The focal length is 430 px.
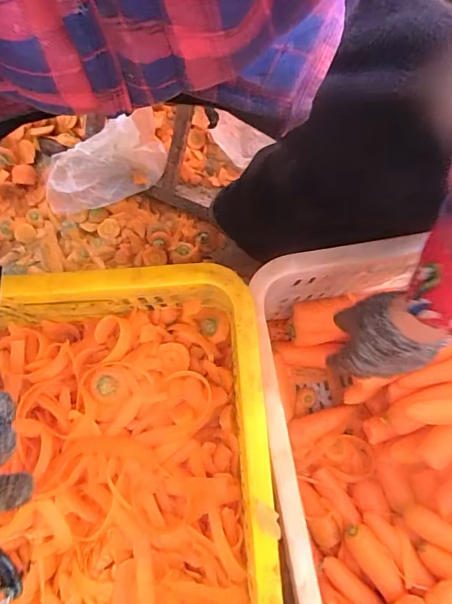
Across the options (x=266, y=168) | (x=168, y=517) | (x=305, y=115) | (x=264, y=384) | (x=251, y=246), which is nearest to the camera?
(x=305, y=115)

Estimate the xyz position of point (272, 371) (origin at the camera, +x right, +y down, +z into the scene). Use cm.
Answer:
(4.0, 6.0, 37.3)

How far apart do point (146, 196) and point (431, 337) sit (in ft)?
1.645

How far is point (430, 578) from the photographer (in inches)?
20.92

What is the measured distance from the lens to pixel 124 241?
680 millimetres

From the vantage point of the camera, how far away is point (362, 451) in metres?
0.620

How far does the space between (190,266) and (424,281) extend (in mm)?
191

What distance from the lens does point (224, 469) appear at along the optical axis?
46.2cm

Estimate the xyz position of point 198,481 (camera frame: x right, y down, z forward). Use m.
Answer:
(-0.029, 0.188, 0.453)

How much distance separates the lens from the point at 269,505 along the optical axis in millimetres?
348

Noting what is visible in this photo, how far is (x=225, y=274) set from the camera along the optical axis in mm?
384

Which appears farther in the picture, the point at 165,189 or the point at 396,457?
the point at 165,189

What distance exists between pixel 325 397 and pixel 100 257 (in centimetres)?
40.6

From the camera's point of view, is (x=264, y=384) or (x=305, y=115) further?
(x=264, y=384)

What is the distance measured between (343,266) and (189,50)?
0.270 meters

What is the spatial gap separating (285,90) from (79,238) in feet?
1.580

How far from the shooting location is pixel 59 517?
45.8 cm

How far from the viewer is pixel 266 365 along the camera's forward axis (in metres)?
0.372

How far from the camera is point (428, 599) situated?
0.522m

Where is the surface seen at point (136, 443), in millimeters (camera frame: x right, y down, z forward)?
(-99, 156, 475)

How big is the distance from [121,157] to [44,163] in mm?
147

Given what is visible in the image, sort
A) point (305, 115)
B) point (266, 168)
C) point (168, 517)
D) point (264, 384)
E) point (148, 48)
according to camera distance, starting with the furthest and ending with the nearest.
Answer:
point (266, 168) → point (168, 517) → point (264, 384) → point (305, 115) → point (148, 48)
